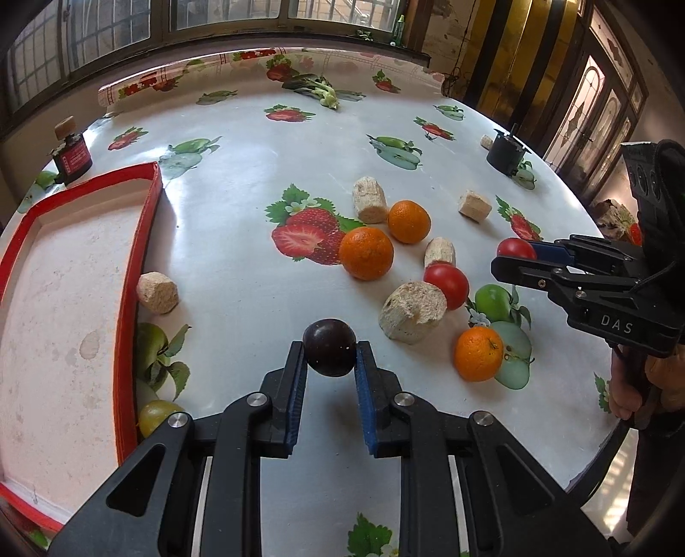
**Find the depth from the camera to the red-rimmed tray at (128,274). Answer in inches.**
4.9 inches

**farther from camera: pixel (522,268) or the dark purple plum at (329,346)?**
Pixel (522,268)

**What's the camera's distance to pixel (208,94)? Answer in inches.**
15.6 inches

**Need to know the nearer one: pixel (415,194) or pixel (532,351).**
Pixel (532,351)

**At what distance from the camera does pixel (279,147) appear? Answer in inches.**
10.7 inches

